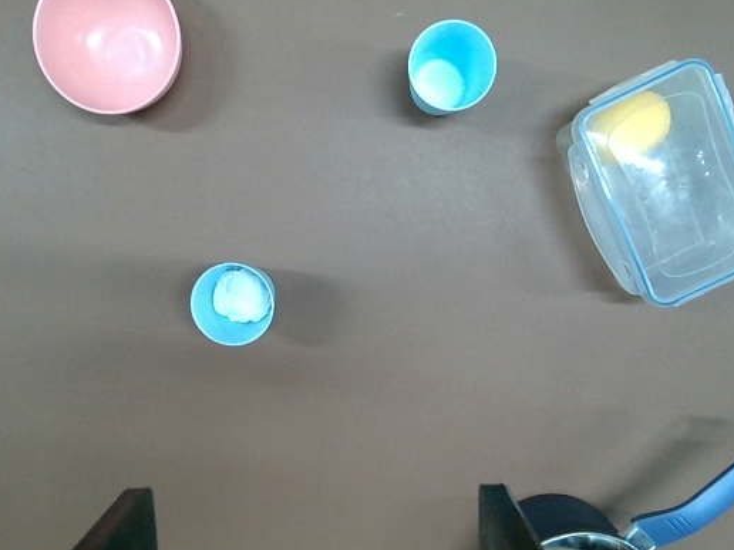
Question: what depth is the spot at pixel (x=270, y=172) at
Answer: About 56.7 cm from the camera.

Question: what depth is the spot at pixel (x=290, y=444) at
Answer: About 59.8 cm from the camera.

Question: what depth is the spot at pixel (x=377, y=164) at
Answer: About 57.0 cm from the camera.

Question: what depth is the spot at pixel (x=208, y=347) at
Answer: About 58.5 cm from the camera.

